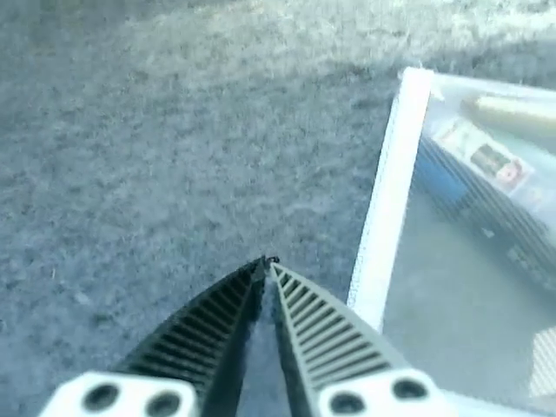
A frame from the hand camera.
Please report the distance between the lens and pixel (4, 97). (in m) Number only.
0.200

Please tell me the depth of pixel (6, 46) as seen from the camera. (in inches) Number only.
8.3

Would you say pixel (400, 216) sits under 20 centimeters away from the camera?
Yes

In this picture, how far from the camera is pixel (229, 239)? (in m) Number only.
0.159

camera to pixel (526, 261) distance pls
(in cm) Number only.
14.1

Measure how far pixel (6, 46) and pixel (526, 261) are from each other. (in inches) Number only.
10.6

